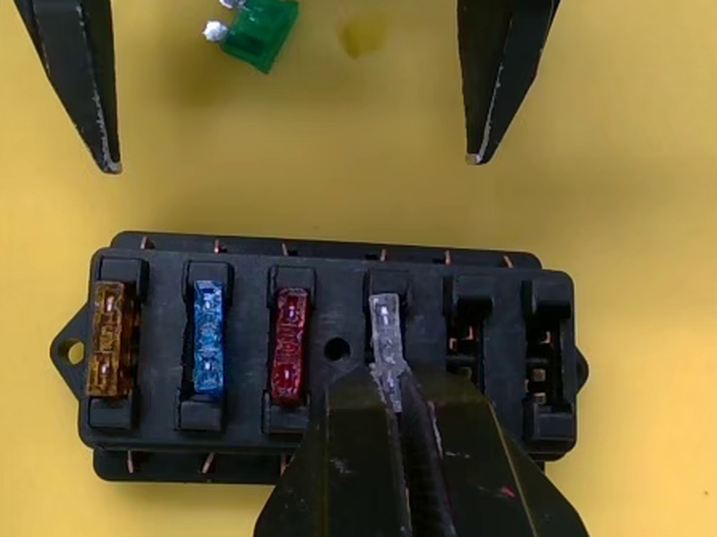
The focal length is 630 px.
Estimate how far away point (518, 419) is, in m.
0.111
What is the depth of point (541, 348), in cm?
11.5
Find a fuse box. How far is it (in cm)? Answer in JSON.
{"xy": [201, 351], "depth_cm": 10.4}
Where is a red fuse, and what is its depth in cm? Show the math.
Location: (294, 300)
Edge pixels: (285, 404), (293, 289)
Size in pixels = √((293 - 285)² + (404 - 289)²) = 115 px
Actual size ≈ 1.9 cm
Depth = focal length × actual size / size in pixels = 630 × 1.9 / 115 = 10.4 cm
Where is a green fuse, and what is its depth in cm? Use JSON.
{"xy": [255, 36], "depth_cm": 14.5}
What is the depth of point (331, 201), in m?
0.142
